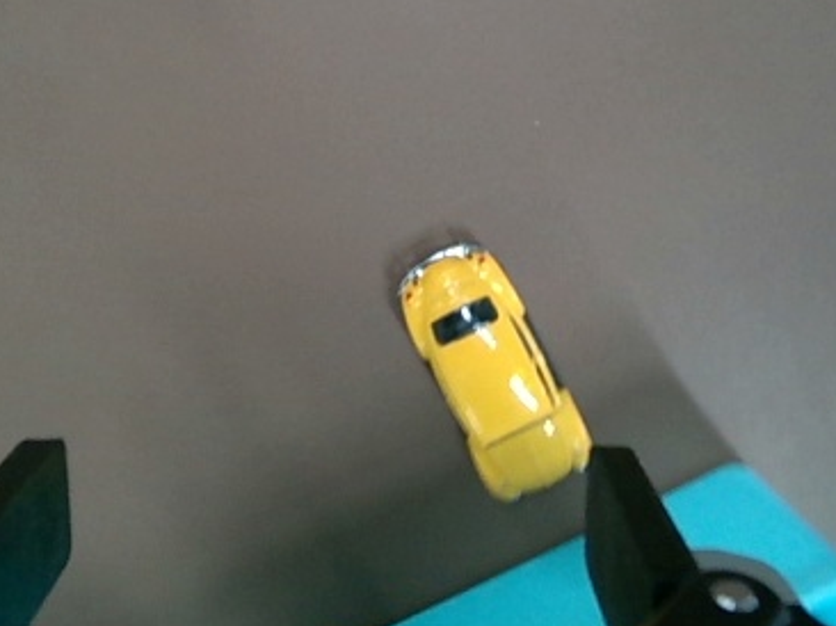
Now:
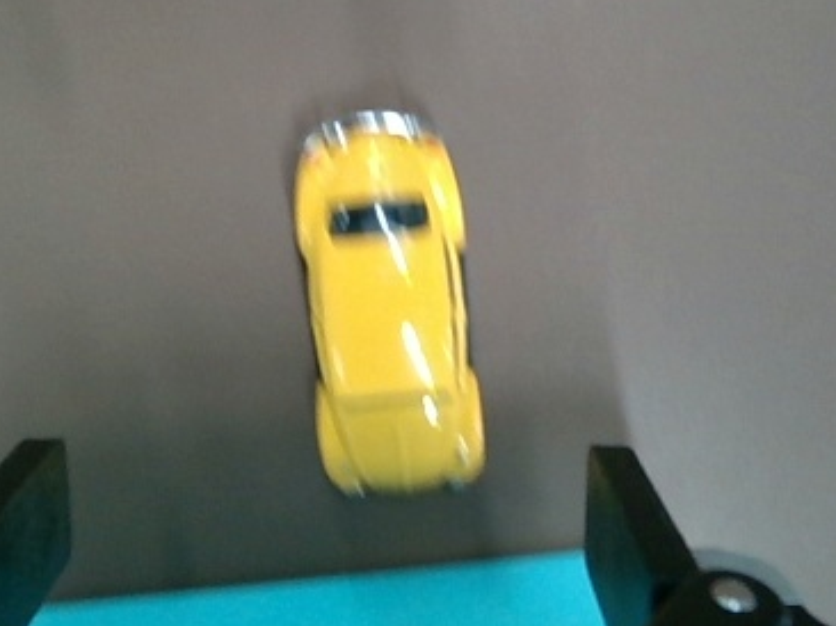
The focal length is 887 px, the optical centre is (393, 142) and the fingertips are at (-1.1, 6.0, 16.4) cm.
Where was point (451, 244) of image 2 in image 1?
[515, 315]
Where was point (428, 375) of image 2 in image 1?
[535, 405]
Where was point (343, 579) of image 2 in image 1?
[535, 560]
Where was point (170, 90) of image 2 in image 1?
[302, 286]
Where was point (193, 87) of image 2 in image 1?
[315, 279]
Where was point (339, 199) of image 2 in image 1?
[435, 318]
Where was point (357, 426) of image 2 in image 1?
[501, 455]
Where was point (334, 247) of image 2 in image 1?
[443, 348]
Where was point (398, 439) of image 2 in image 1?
[532, 454]
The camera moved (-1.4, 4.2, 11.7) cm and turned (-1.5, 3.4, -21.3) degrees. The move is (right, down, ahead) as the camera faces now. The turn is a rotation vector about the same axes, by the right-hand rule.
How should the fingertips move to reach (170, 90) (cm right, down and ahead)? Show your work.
Same point in image 1: (302, 286)
Lens distortion: small
With the camera's turn undone = (302, 286) rotated by (1.5, -3.4, 21.3) degrees = (208, 211)
Disparity in y = 211 − 90 = 121 px
Pixels from centre = 211 − 142 = 69 px
Depth = (focal length × move down − pixels from centre × move ahead) ÷ disparity = (887 × 4.2 − 69 × 11.7) ÷ 121 = (3725.4 − 807.3) ÷ 121 = 2918.1 ÷ 121 = 24.1 cm
Right of the camera = (x − centre x) × depth ÷ focal length = (170 − 393) × 24.1 ÷ 887 = -6.1 cm
Down from the camera = (y − centre y) × depth ÷ focal length = (90 − 142) × 24.1 ÷ 887 = -1.4 cm
From the fingertips = (right, down, depth) − fingertips = (-6.1, -1.4, 24.1) − (-1.1, 6.0, 16.4) = (-5.0, -7.4, 7.7) cm
Between the fingers? no
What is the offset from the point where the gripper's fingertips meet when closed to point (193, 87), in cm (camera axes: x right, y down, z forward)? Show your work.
Same point in image 1: (315, 279)
Lens distortion: small
With the camera's turn undone = (315, 279) rotated by (1.5, -3.4, 21.3) degrees = (223, 209)
Disparity in y = 209 − 87 = 122 px
Pixels from centre = 209 − 142 = 67 px
Depth = (focal length × move down − pixels from centre × move ahead) ÷ disparity = (887 × 4.2 − 67 × 11.7) ÷ 122 = (3725.4 − 783.9) ÷ 122 = 2941.5 ÷ 122 = 24.1 cm
Right of the camera = (x − centre x) × depth ÷ focal length = (193 − 393) × 24.1 ÷ 887 = -5.4 cm
Down from the camera = (y − centre y) × depth ÷ focal length = (87 − 142) × 24.1 ÷ 887 = -1.5 cm
From the fingertips = (right, down, depth) − fingertips = (-5.4, -1.5, 24.1) − (-1.1, 6.0, 16.4) = (-4.3, -7.5, 7.7) cm
Between the fingers? no
